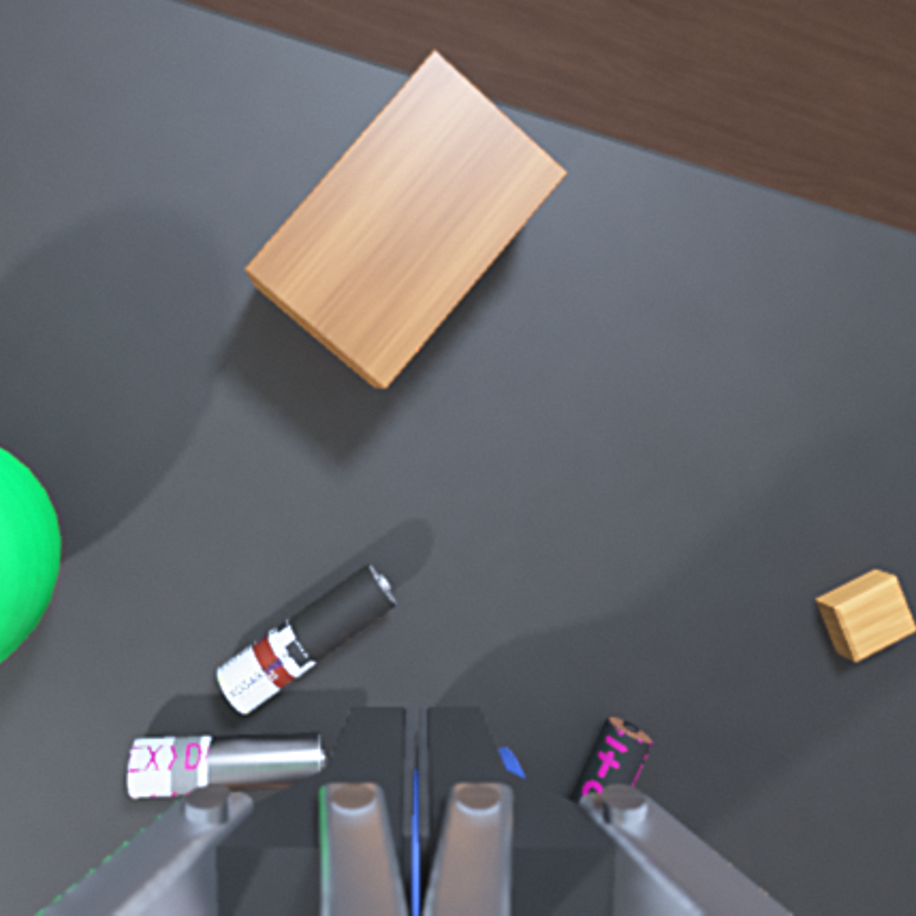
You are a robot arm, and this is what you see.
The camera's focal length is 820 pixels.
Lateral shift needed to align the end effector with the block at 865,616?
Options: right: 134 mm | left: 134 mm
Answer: right: 134 mm
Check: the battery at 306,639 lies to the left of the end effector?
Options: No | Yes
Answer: Yes
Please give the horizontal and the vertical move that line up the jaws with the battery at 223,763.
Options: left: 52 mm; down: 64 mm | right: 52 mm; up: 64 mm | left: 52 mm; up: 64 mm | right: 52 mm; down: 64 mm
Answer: left: 52 mm; down: 64 mm
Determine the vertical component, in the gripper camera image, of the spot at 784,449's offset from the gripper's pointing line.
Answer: up: 13 mm
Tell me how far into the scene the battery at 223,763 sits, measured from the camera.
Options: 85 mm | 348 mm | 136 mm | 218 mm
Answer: 218 mm
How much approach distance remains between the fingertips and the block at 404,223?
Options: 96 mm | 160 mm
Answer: 96 mm
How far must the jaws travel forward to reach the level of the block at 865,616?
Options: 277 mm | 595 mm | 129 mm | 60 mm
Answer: 129 mm
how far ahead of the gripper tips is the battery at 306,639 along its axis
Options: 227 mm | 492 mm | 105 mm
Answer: 105 mm
